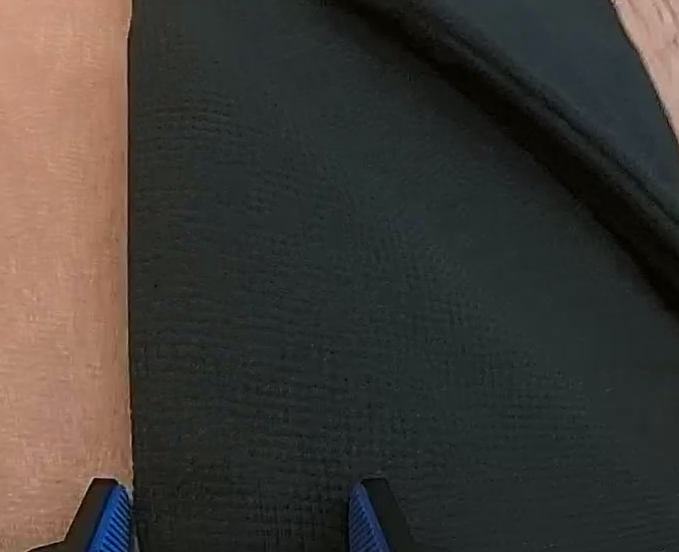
1. Work out how far the spot at pixel (182, 125) is from the spot at pixel (591, 204). Use m. Leave out the unit.
0.156
2. So how far is the spot at pixel (111, 208) from the cloth at (329, 239) in m? Leave out the unit.
0.051
3. What's the distance to the cloth at (329, 239) from the camera position in m? Leave out the unit.
0.143
4. which one closer to camera, the spot at pixel (111, 208) or the spot at pixel (641, 107)?
spot at pixel (111, 208)
5. The spot at pixel (261, 15) is further than the spot at pixel (132, 374) by how much in m? Leave out the unit.
0.044
6. Guess how far the spot at pixel (591, 204) is from the lens. Use m. Leave out the unit.
0.220
7. What's the depth of the spot at pixel (182, 125) in this frame in m? Leave out the unit.
0.136
